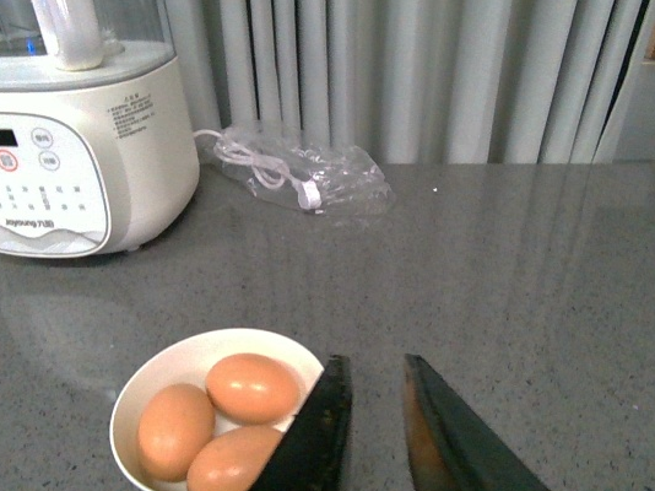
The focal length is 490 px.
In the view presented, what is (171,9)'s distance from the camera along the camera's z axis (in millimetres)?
568

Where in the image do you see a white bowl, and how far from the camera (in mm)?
[167, 356], 293 mm

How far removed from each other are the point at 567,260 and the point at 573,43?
11.70 inches

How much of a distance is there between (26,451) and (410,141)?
0.559m

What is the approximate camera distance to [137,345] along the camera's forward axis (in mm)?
370

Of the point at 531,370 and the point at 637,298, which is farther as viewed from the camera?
the point at 637,298

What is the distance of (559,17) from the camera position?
57.5cm

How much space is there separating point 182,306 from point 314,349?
0.125 meters

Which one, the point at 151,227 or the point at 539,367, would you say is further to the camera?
the point at 151,227

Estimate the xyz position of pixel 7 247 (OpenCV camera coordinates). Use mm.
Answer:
(-290, 2, 439)

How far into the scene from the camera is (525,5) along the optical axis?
1.944 ft

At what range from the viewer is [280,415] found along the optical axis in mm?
283

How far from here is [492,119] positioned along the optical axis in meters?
0.662

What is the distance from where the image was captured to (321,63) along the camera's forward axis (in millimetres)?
617

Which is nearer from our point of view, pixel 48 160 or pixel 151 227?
pixel 48 160

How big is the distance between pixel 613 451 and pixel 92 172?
422mm

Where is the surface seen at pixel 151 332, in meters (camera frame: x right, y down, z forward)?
(-0.140, 0.069, 0.384)

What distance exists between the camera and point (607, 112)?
639 mm
